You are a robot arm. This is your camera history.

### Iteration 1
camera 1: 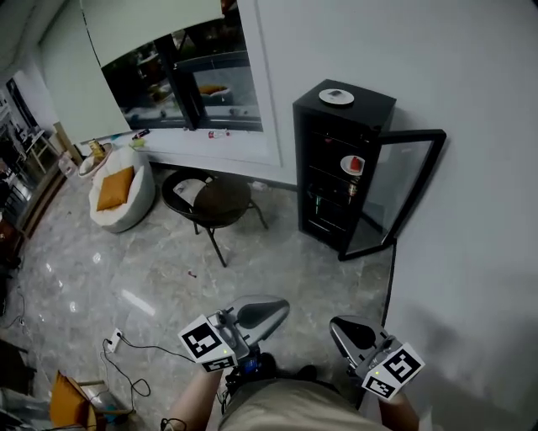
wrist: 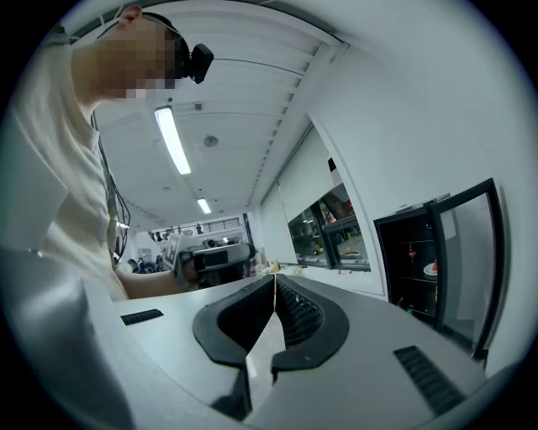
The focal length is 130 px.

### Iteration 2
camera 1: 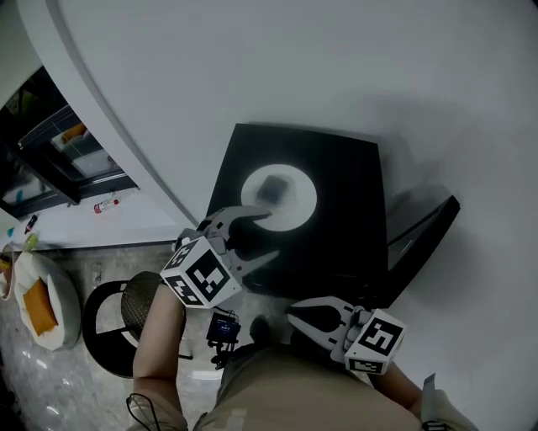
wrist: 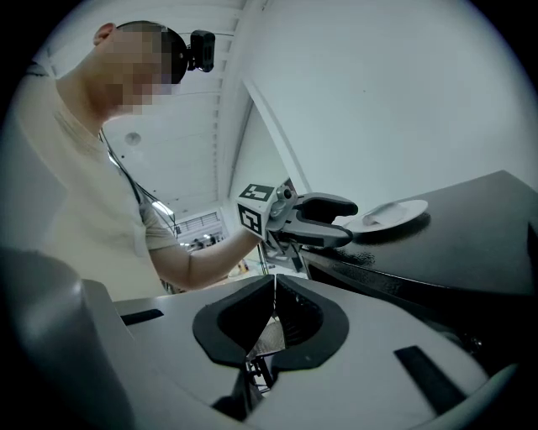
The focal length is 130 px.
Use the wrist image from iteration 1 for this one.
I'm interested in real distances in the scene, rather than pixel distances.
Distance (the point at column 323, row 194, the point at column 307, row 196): 38 centimeters
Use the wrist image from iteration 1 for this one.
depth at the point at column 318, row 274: 189 centimeters
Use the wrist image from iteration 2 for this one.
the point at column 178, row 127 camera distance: 138 centimeters
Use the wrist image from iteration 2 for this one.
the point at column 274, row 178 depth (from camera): 145 centimeters
